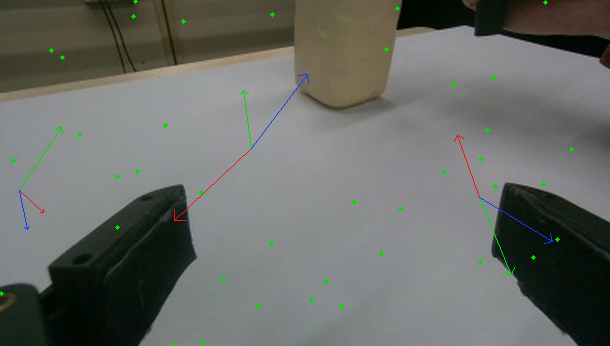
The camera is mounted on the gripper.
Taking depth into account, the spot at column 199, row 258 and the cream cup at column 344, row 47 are 21 centimeters apart.
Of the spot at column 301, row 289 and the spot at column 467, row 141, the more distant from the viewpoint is the spot at column 467, row 141.
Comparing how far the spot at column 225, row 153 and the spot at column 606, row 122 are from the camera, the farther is the spot at column 606, row 122.
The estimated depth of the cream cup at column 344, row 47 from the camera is 29 centimeters.
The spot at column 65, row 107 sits 32 centimeters from the camera.
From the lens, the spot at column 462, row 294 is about 17 centimeters away.
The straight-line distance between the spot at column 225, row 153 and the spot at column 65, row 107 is 19 centimeters.
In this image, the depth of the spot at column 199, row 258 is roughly 18 centimeters.
